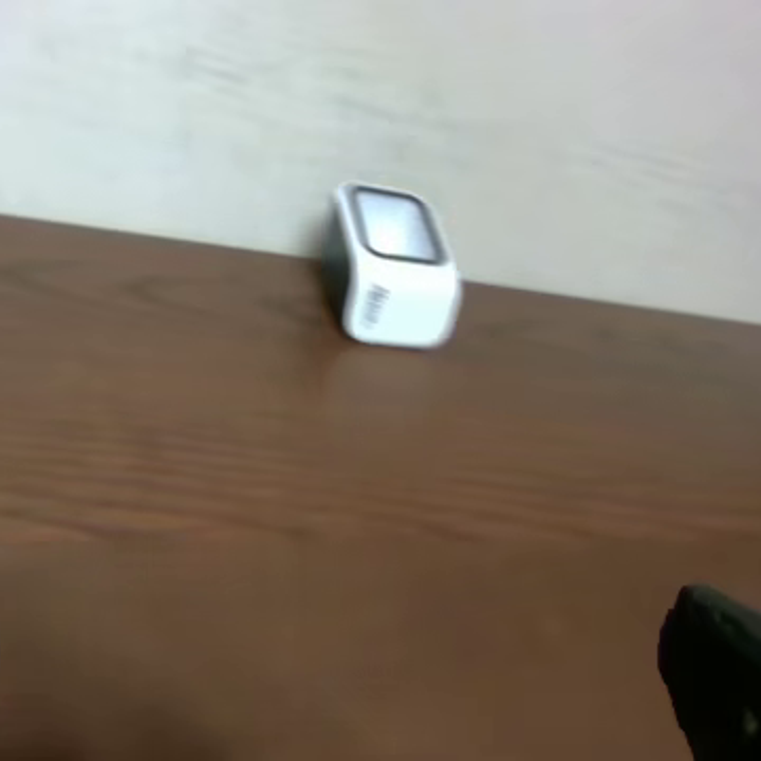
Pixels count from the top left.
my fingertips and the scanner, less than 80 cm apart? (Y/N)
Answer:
Y
